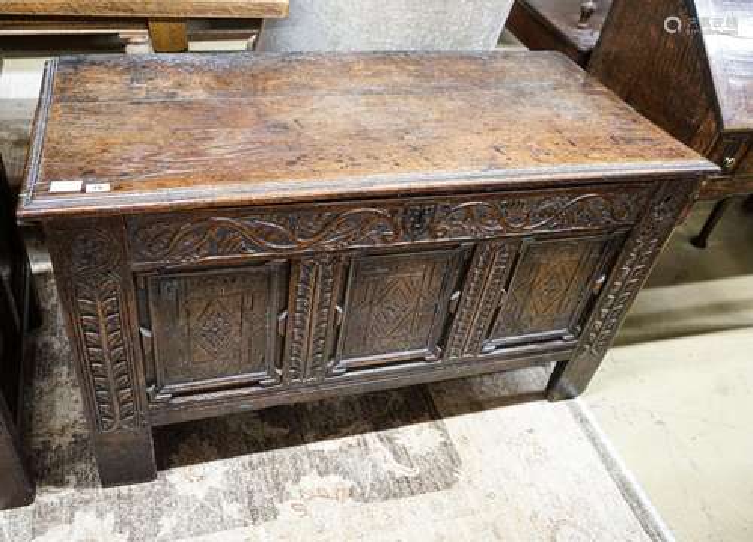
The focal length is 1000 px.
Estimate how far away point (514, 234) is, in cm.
174.5
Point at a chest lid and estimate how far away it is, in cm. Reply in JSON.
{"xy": [326, 130], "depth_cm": 167.8}
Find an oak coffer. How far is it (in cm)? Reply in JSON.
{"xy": [338, 228], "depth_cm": 161.4}
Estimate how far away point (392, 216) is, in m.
1.631
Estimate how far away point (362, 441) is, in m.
2.026
